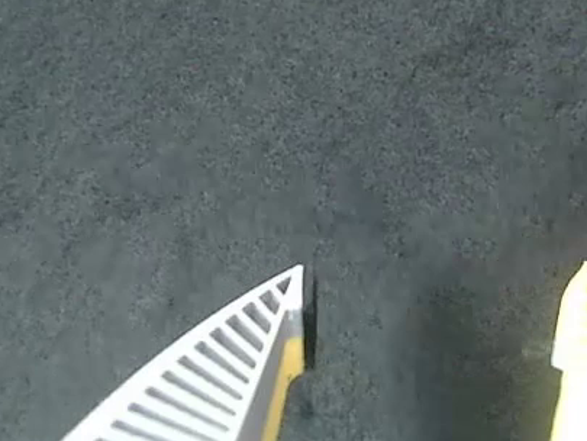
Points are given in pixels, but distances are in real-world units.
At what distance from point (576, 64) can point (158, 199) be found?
0.355ft

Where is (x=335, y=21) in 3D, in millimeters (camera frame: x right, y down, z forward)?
(11, -51, 166)

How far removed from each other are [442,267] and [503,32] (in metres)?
0.06

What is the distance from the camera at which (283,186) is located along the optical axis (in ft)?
0.54

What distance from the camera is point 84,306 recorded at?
17.4cm

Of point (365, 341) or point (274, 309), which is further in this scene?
point (365, 341)

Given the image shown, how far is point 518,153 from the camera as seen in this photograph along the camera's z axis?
0.15 m

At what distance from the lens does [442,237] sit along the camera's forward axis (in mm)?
154

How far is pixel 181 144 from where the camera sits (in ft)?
0.57

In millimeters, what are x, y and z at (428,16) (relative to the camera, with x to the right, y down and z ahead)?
(34, -51, 160)

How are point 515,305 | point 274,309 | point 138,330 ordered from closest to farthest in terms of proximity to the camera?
point 274,309 → point 515,305 → point 138,330

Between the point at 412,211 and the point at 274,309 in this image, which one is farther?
the point at 412,211

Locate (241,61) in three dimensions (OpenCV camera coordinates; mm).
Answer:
(-14, -41, 171)

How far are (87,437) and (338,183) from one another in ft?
0.29

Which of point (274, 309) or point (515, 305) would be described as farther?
point (515, 305)

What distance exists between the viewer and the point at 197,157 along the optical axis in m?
0.17

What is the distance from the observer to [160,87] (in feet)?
0.58

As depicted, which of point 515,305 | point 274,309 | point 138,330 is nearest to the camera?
point 274,309

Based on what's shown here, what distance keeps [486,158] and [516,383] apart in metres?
0.05

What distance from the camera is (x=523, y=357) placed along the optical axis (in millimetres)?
147

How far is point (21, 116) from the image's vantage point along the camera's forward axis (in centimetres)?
18.5

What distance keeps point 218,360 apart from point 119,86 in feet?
0.33
